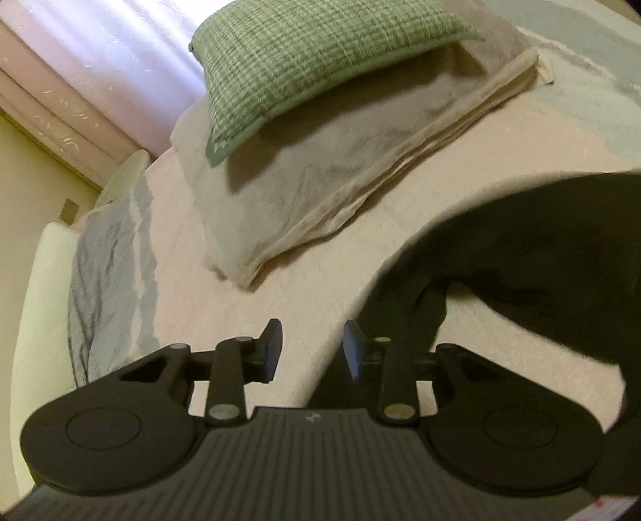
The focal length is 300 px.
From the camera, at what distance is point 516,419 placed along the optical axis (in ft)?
0.172

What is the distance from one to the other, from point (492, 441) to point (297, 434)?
4.3 centimetres

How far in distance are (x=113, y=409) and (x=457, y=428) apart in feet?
0.269

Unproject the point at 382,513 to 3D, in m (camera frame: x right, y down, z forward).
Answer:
(0.010, 0.041, 0.036)

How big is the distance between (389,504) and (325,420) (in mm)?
27

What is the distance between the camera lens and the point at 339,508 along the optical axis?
3.8 cm

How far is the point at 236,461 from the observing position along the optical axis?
0.047 meters

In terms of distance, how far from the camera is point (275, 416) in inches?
2.46

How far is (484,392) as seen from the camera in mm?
65

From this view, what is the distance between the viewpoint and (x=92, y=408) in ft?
0.172

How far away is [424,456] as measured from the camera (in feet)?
0.159

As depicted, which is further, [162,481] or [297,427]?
[297,427]

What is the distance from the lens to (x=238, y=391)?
73 millimetres

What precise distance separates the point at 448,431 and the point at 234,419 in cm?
4.8

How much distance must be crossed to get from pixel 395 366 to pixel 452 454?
39 mm

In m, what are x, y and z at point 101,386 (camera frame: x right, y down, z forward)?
(-0.061, 0.033, 0.061)

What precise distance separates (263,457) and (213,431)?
0.56 inches

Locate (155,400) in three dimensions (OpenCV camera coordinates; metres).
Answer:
(-0.042, 0.034, 0.062)

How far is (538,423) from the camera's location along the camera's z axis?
0.049m
